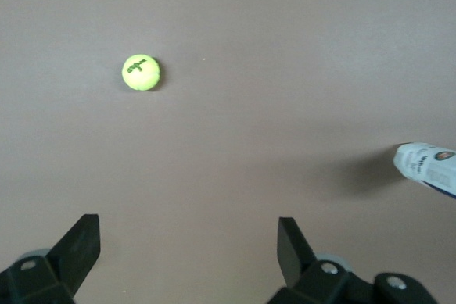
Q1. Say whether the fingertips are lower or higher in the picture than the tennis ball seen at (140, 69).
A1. lower

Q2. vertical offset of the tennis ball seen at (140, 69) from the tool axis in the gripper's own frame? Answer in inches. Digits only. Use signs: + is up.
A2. 5

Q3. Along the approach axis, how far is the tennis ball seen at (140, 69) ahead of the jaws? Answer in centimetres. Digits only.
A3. 40

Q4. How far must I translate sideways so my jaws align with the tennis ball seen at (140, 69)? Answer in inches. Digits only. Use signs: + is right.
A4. -4

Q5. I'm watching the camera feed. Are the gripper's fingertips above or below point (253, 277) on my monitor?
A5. above

